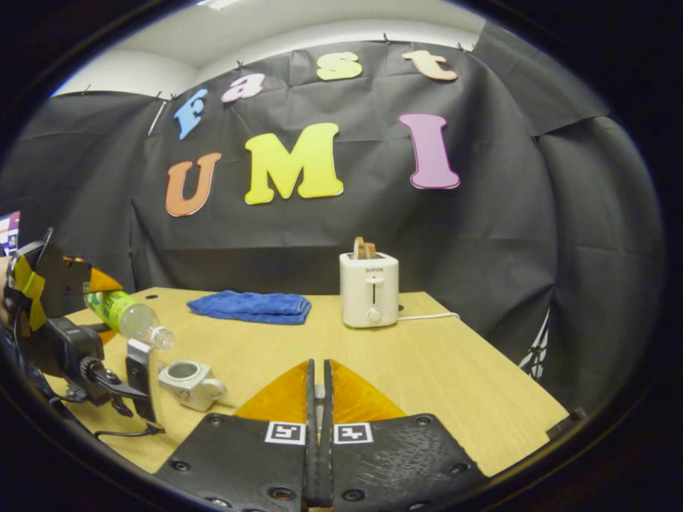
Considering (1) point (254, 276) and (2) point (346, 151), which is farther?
(1) point (254, 276)

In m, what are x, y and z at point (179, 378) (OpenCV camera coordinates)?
(-0.183, 0.161, 0.173)

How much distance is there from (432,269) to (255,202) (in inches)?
25.79

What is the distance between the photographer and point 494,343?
2.059 feet

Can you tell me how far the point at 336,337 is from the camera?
44.5 cm

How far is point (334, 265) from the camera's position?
0.725 meters

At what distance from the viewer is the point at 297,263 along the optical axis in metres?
0.737

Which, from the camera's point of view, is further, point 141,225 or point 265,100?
point 141,225

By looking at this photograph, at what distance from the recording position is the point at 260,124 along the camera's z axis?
2.392 feet

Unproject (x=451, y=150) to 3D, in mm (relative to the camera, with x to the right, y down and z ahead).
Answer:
(354, -378, 583)

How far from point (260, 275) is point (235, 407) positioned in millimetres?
590

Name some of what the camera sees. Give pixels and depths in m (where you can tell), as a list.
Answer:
- white toaster (368, 288): 0.469 m
- bottle (125, 316)
- folded blue cloth (250, 306): 0.574 m
- wooden table (435, 376): 0.275 m
- teapot (189, 380): 0.176 m

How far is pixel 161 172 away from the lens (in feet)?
2.620

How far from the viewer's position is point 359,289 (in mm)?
473

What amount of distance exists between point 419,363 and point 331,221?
532mm

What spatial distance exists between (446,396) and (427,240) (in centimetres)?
53.2

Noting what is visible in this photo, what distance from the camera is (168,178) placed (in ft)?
2.654

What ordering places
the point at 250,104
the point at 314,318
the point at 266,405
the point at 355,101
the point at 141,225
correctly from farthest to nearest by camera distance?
the point at 141,225, the point at 250,104, the point at 355,101, the point at 314,318, the point at 266,405
